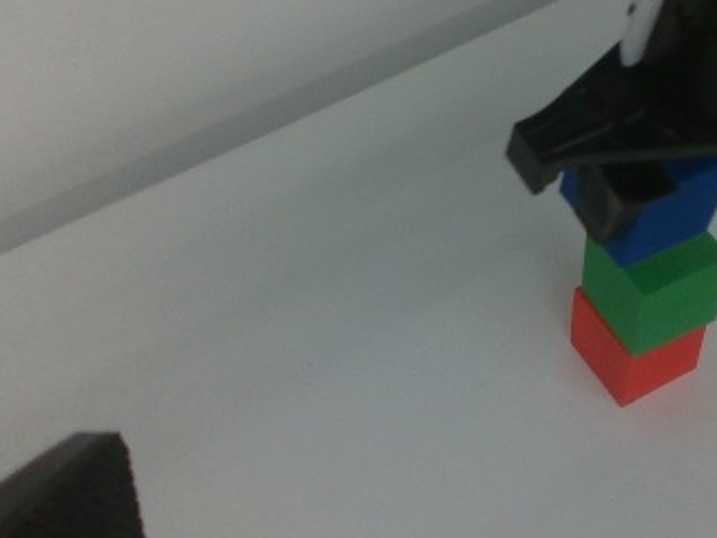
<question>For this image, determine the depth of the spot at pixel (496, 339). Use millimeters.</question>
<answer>548 mm</answer>
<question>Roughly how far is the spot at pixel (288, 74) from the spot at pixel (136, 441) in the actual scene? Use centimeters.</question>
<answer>31.2 cm</answer>
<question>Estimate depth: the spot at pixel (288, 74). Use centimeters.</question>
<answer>74.3 cm</answer>
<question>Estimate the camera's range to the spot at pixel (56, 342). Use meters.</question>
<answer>0.594 m</answer>
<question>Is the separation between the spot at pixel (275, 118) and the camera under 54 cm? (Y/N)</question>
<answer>N</answer>
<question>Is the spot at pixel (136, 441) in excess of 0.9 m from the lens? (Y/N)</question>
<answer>N</answer>
